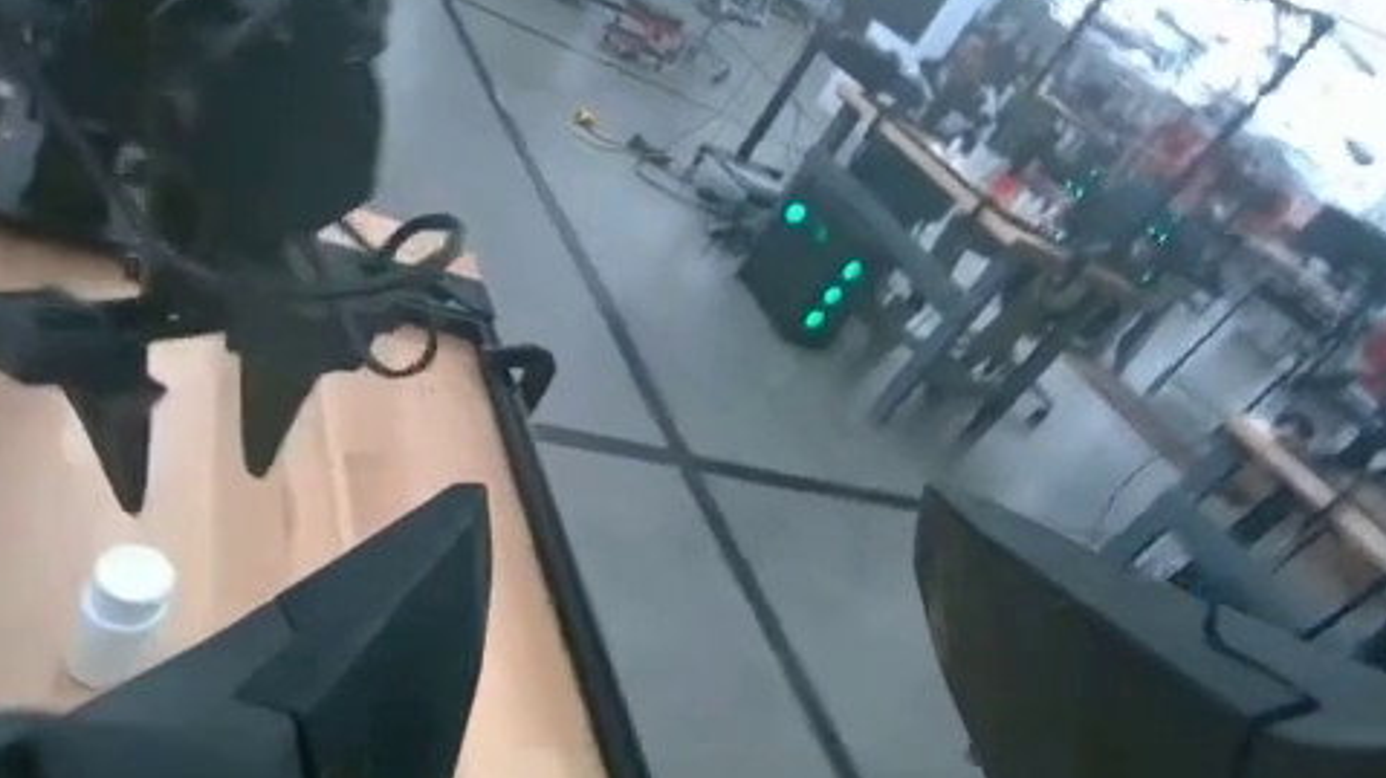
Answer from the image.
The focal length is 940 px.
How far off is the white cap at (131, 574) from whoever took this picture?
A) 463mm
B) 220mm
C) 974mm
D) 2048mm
A) 463mm

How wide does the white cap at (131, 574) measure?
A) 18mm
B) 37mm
B) 37mm

